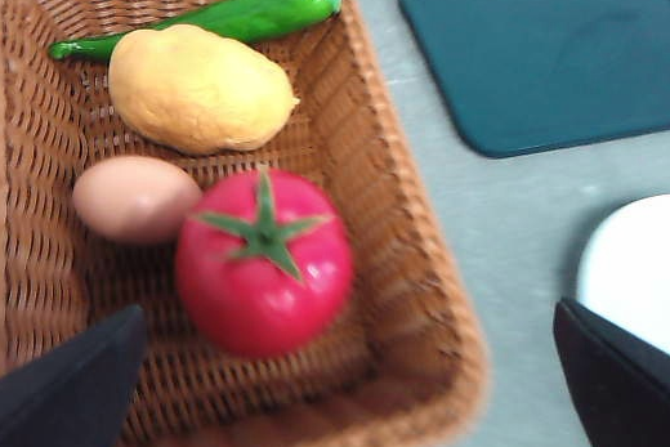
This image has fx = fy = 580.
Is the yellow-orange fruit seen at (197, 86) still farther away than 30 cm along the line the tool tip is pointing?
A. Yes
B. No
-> B. No
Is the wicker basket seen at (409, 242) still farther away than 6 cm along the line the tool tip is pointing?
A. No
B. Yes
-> B. Yes
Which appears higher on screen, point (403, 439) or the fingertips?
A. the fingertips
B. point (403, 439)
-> A. the fingertips
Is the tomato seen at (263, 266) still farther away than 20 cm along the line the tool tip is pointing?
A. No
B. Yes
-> A. No
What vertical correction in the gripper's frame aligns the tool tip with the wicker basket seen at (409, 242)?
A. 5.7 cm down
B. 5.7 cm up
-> A. 5.7 cm down
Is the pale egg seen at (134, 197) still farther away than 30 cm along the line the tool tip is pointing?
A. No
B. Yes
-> A. No
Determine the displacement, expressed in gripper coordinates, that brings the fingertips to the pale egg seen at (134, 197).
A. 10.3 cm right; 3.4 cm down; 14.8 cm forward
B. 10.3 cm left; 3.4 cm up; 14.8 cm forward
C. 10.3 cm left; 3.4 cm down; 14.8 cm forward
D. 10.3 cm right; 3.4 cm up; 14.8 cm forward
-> C. 10.3 cm left; 3.4 cm down; 14.8 cm forward
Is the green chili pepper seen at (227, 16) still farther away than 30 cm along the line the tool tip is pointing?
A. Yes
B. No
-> B. No
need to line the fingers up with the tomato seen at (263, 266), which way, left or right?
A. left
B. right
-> A. left
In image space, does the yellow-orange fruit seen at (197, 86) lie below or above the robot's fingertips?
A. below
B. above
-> B. above
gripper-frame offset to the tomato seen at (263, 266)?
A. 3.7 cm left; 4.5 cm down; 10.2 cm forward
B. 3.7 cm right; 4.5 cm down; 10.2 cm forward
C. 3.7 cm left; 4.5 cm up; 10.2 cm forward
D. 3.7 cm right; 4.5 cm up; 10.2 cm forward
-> A. 3.7 cm left; 4.5 cm down; 10.2 cm forward
